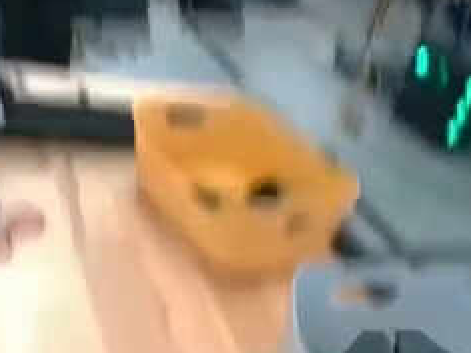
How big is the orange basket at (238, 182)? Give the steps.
True size ≈ 23.1 cm
Opposite edges: (134, 107), (327, 255)
Apparent size = √((327 − 134)² + (255 − 107)²) = 243 px
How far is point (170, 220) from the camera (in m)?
0.575
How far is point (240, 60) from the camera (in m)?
3.780
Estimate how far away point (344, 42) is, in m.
4.424
